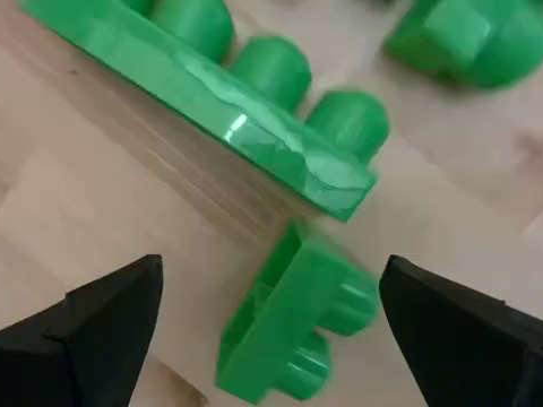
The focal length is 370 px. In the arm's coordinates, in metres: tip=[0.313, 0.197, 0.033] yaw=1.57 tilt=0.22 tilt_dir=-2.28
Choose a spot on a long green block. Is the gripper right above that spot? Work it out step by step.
Long green block: at (239, 95)
Where the gripper would land: (280, 246)
Offset right in the picture ≈ -0.012 m
Offset up in the picture ≈ 0.050 m
Picture right, in the arm's axes = (cos(yaw), sin(yaw)) = (cos(1.57), sin(1.57)) = (0.001, 1.000)
Picture up, in the arm's axes = (-sin(yaw), cos(yaw)) = (-1.000, 0.001)
Move = offset right · picture right + offset up · picture up = -0.012 · (0.001, 1.000) + 0.050 · (-1.000, 0.001) = (-0.050, -0.012) m
New position = tip + move = (0.313, 0.197) + (-0.050, -0.012) = (0.263, 0.185) m
Distance to move = √((-0.050)² + (-0.012)²) = 0.051 m
Lined up (within 0.02 m)? 0.051 ≥ 0.02, so no
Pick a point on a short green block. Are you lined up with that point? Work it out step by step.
Short green block: at (301, 311)
Where the gripper would land: (280, 246)
Offset right in the picture ≈ 0.008 m
Offset up in the picture ≈ -0.012 m
Picture right, in the arm's axes = (cos(yaw), sin(yaw)) = (cos(1.57), sin(1.57)) = (0.001, 1.000)
Picture up, in the arm's axes = (-sin(yaw), cos(yaw)) = (-1.000, 0.001)
Move = offset right · picture right + offset up · picture up = 0.008 · (0.001, 1.000) + (-0.012) · (-1.000, 0.001) = (0.012, 0.008) m
New position = tip + move = (0.313, 0.197) + (0.012, 0.008) = (0.325, 0.205) m
Distance to move = √(0.012² + 0.008²) = 0.014 m
Lined up (within 0.02 m)? 0.014 < 0.02, so yes
